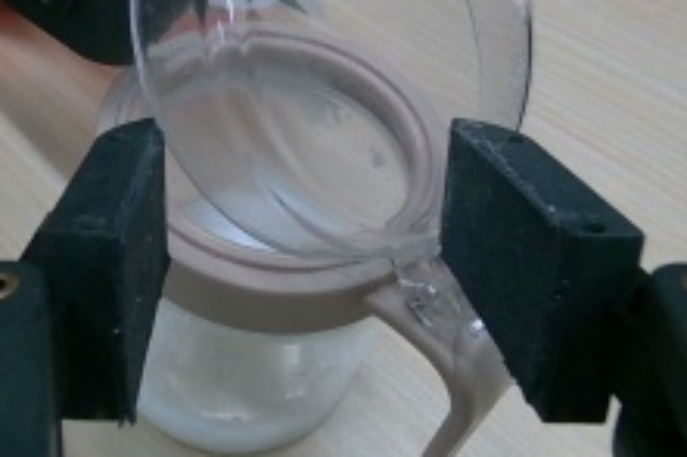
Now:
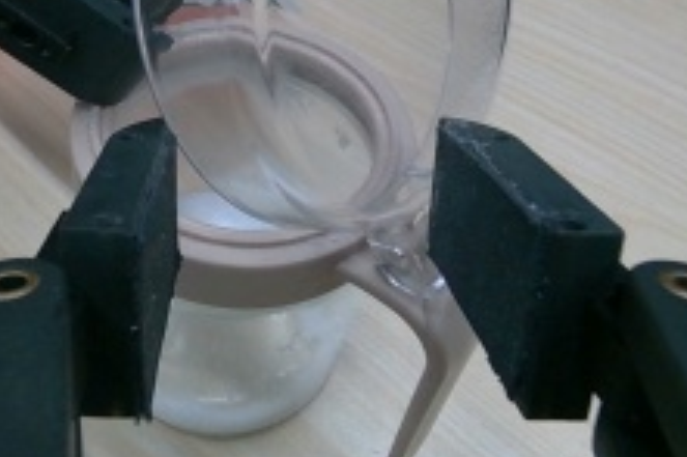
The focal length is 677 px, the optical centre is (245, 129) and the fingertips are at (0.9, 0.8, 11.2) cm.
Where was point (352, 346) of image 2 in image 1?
[369, 367]
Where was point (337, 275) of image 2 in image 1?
[361, 307]
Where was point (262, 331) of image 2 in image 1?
[275, 354]
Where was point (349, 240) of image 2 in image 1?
[378, 273]
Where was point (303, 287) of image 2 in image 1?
[321, 315]
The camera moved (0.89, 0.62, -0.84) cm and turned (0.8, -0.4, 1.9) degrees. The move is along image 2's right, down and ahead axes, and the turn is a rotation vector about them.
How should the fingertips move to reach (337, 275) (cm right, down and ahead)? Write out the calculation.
Match in image 1: (361, 307)
Lens distortion: small
With the camera's turn undone = (361, 307) rotated by (-0.8, 0.4, -1.9) degrees = (372, 313)
Disparity in y = 313 − 275 = 38 px
Pixels from centre = 313 − 129 = 184 px
Depth = (focal length × move down − pixels from centre × move ahead) ÷ disparity = (677 × 0.62 − 184 × (-0.84)) ÷ 38 = (419.74 − (-154.56)) ÷ 38 = 574.3 ÷ 38 = 15.1 cm
Right of the camera = (x − centre x) × depth ÷ focal length = (337 − 245) × 15.1 ÷ 677 = 2.1 cm
Down from the camera = (y − centre y) × depth ÷ focal length = (275 − 129) × 15.1 ÷ 677 = 3.3 cm
Offset = (right, down, depth) − fingertips = (2.1, 3.3, 15.1) − (0.9, 0.8, 11.2) = (1.2, 2.5, 3.9) cm
Is that point where the fingertips would close? no
